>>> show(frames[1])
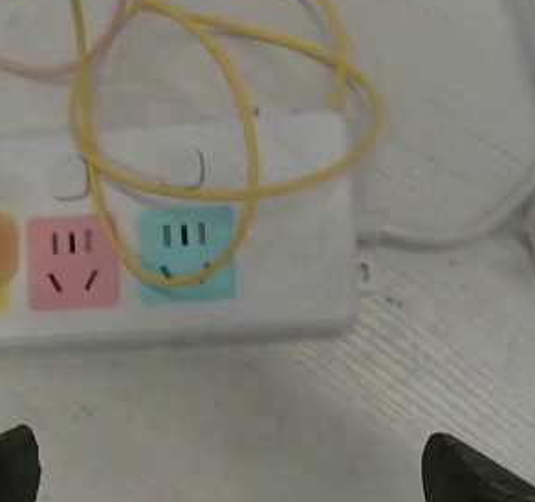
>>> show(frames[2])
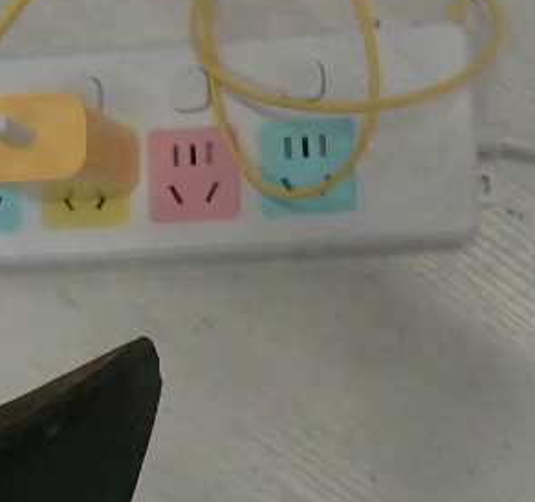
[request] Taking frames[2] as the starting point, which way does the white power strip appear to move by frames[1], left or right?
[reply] left
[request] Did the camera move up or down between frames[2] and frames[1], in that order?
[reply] up
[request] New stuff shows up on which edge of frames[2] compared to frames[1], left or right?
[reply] left
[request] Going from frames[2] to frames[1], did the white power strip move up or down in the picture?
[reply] down
